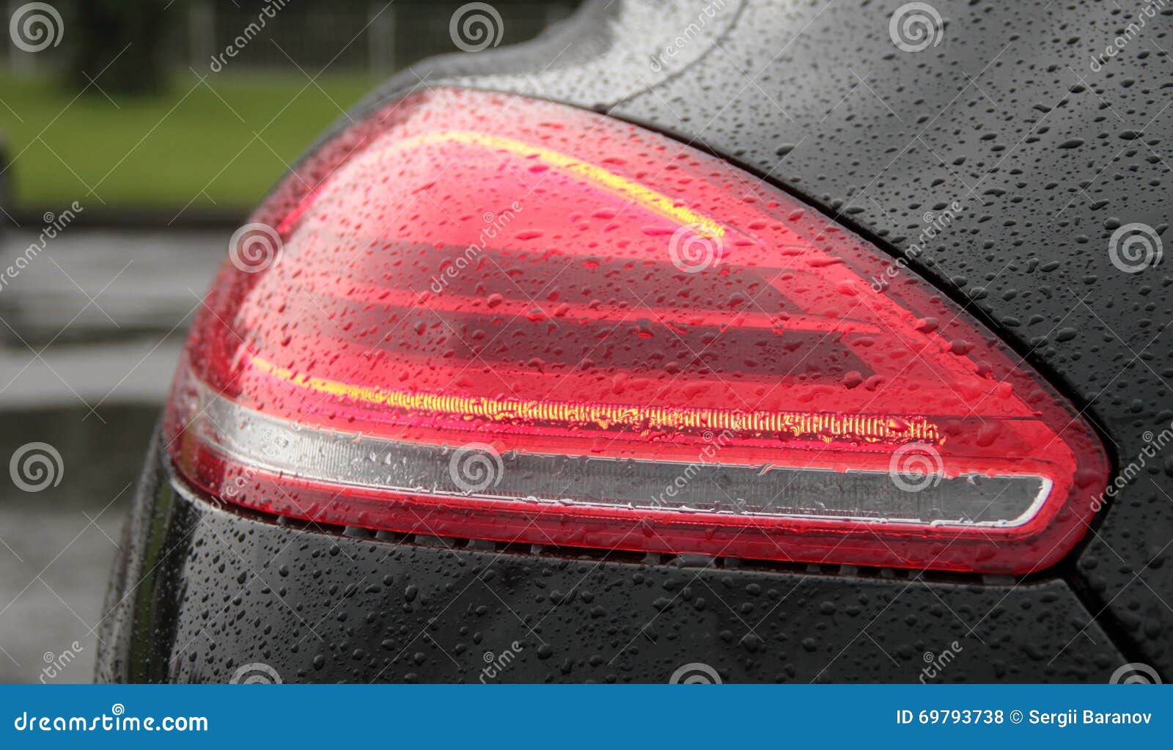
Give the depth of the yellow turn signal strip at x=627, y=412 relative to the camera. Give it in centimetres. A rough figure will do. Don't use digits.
Ninety-two centimetres.
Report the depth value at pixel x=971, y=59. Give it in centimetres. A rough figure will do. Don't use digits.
Ninety-five centimetres.
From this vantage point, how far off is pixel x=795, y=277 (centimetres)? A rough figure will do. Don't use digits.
Ninety-one centimetres.
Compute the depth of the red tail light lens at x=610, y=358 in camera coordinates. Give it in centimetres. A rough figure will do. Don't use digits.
Ninety-two centimetres.
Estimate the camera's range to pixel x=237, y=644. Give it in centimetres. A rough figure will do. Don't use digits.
Ninety-seven centimetres.
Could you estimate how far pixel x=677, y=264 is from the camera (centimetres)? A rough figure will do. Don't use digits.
Ninety-three centimetres.
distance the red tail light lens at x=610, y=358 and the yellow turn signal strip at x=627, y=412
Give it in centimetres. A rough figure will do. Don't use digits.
Three centimetres.
